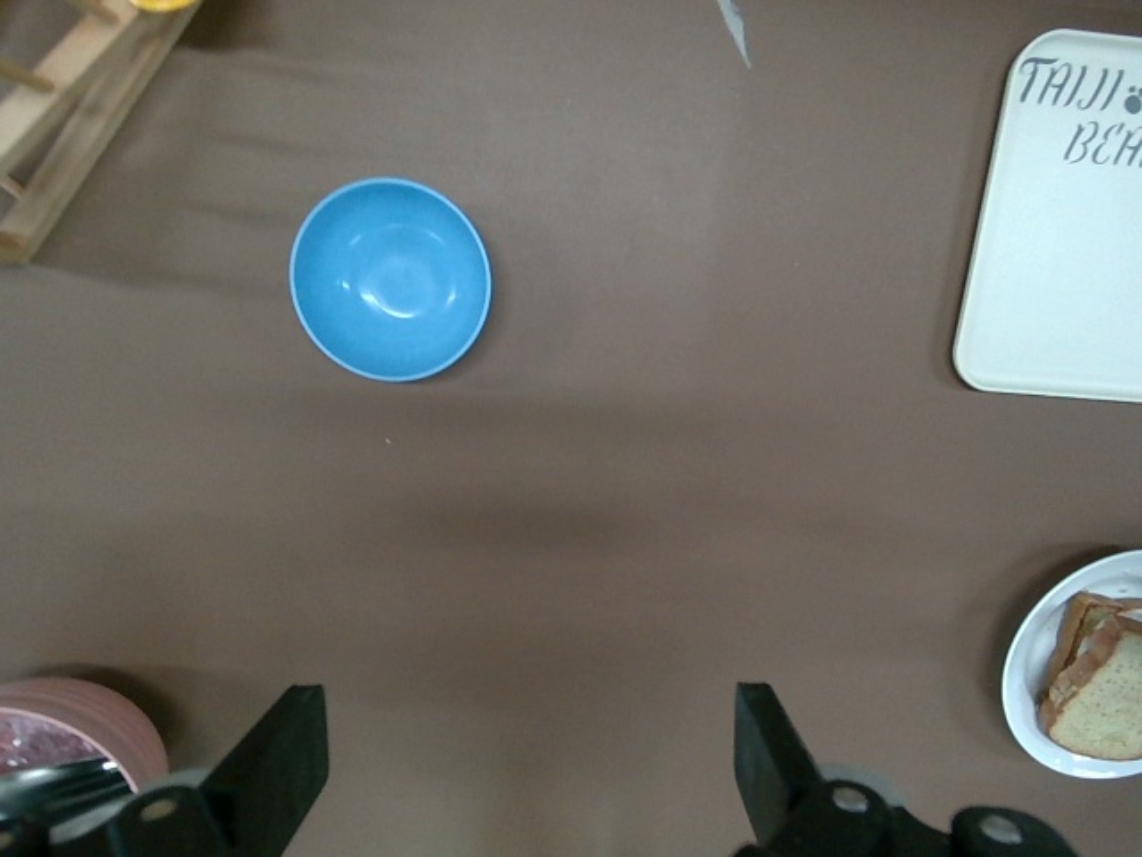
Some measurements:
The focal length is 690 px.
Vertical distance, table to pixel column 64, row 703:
2.4 in
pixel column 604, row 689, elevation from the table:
0.0 in
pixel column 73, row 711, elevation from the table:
2.6 in
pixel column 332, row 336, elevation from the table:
1.5 in
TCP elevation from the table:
15.2 in
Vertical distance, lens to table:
21.0 in
